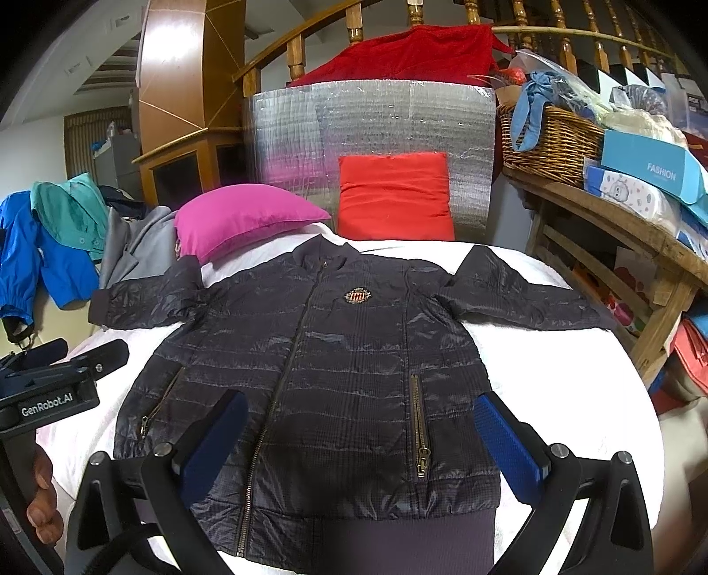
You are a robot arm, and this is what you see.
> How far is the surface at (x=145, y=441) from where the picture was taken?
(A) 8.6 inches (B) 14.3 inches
(A) 8.6 inches
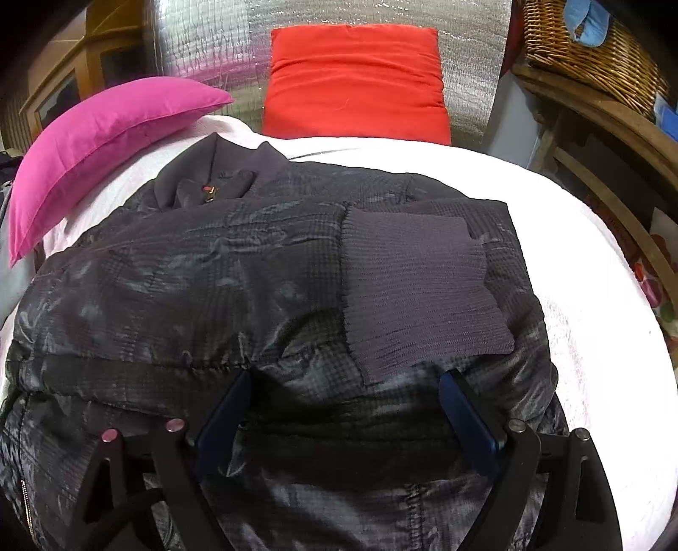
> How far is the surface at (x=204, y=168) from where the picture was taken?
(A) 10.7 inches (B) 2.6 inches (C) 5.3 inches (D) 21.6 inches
(A) 10.7 inches
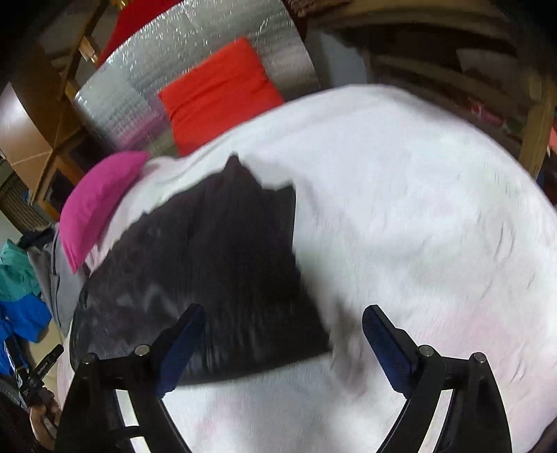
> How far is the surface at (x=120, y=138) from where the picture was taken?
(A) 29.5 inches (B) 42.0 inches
(A) 29.5 inches
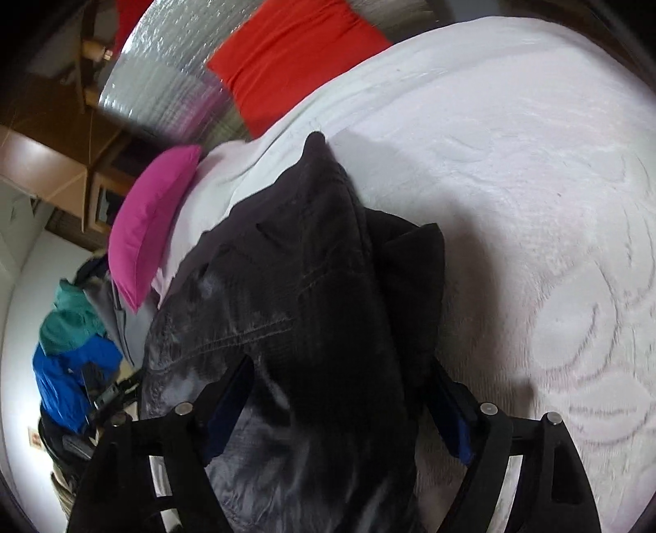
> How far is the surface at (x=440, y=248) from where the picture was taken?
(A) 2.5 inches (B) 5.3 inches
(B) 5.3 inches
